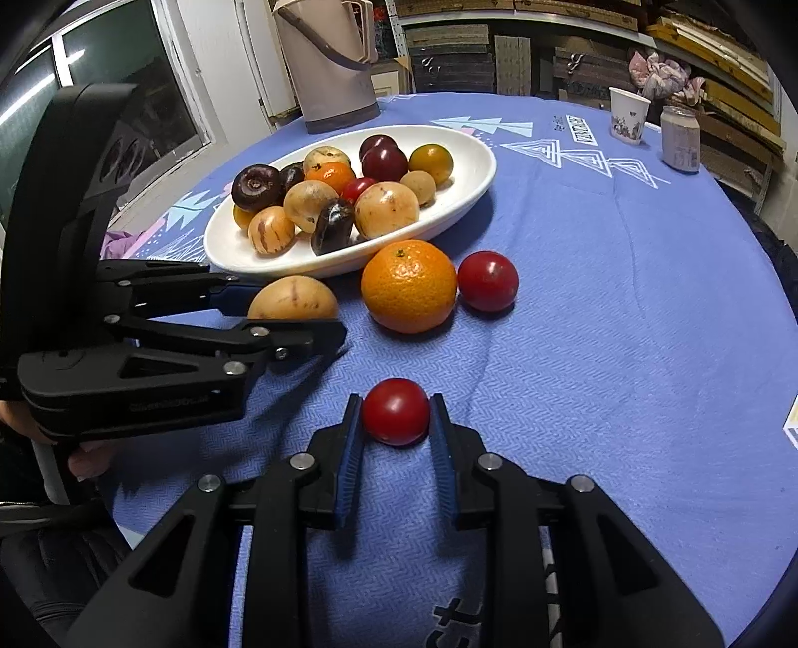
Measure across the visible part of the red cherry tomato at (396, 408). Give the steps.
Real size ≈ 2.8 cm
Edges: (396, 378), (396, 447)
Apparent size = 447 − 378 = 69 px
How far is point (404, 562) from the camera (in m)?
0.090
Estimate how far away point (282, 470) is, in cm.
7.2
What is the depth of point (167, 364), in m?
0.073
